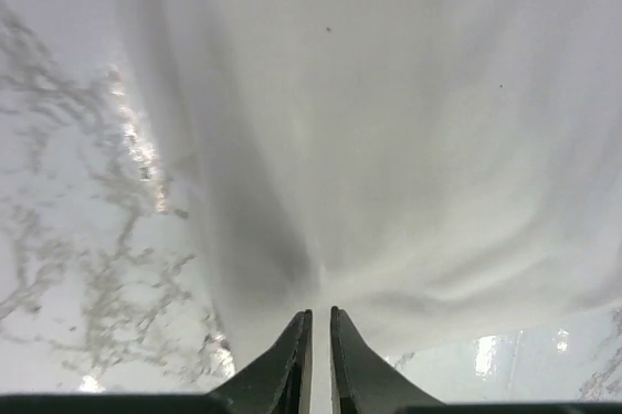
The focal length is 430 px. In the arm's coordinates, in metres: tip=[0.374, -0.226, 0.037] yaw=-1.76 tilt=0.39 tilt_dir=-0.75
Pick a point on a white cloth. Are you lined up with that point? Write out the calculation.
White cloth: pixel (444, 170)
Where the gripper would land: (305, 276)
Offset right in the picture ≈ 0.052 m
Offset up in the picture ≈ 0.041 m
Picture right, in the arm's axes = (cos(yaw), sin(yaw)) = (cos(-1.76), sin(-1.76)) = (-0.188, -0.982)
Picture up, in the arm's axes = (-sin(yaw), cos(yaw)) = (0.982, -0.188)
Move = offset right × picture right + offset up × picture up = 0.052 × (-0.188, -0.982) + 0.041 × (0.982, -0.188) = (0.030, -0.059) m
Goal = tip + move = (0.374, -0.226) + (0.030, -0.059) = (0.404, -0.285) m
Length of the move = √(0.030² + (-0.059)²) = 0.066 m
Lined up (within 0.02 m)? 0.066 ≥ 0.02, so no
